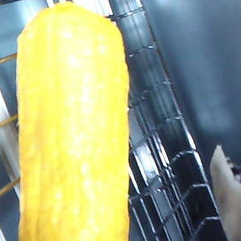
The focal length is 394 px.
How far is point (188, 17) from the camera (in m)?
0.303
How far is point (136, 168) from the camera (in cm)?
28.8
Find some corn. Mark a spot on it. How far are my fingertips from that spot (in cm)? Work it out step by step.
Where the fingertips would meet: pixel (93, 170), depth ≈ 13.4 cm
Corn: pixel (72, 157), depth ≈ 11.5 cm
Ahead = object depth - fingertip depth = 11.5 - 13.4 = -1.9 cm
Right of the fingertips ≈ -0.6 cm
Down from the fingertips ≈ -0.7 cm
Distance = √(ahead² + right² + down²) = √((-1.9)² + (-0.6)² + (-0.7)²) = 2.1 cm
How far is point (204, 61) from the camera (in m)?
0.309
